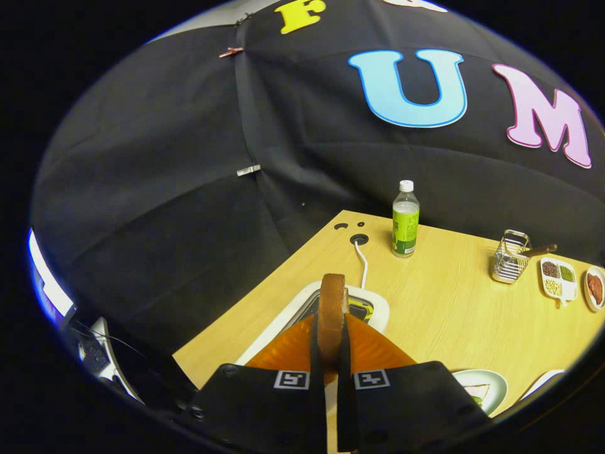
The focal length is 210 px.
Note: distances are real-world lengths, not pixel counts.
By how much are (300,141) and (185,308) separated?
0.84 m

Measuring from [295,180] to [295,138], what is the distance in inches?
7.69

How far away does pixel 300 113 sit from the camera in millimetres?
630

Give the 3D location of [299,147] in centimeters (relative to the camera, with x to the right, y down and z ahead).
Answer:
(-1.9, -34.3, 72.5)

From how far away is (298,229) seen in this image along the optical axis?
0.93 metres

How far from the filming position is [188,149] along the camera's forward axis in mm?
575

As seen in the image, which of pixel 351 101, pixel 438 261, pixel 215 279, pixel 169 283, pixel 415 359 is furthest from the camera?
pixel 215 279

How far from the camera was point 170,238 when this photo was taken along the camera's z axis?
59.2 centimetres

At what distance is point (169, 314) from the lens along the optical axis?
604mm

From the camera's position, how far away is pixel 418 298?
0.34 meters

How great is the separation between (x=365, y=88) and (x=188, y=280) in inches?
35.96

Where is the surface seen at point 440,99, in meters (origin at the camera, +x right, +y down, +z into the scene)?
(0.330, -0.387, 0.336)

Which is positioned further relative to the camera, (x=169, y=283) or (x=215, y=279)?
(x=215, y=279)

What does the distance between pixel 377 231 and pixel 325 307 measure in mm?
530

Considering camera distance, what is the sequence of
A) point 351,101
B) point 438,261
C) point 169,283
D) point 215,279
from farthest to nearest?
point 215,279 → point 169,283 → point 351,101 → point 438,261

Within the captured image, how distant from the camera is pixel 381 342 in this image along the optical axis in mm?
90

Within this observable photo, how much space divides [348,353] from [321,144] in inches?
27.92

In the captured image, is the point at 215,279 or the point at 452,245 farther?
the point at 215,279

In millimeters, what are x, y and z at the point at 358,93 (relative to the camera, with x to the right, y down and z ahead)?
(144, -453, 469)

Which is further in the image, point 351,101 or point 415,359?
point 351,101

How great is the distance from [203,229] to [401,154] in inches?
27.50

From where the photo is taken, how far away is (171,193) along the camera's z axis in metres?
0.57

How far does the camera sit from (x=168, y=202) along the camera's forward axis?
56.9 centimetres
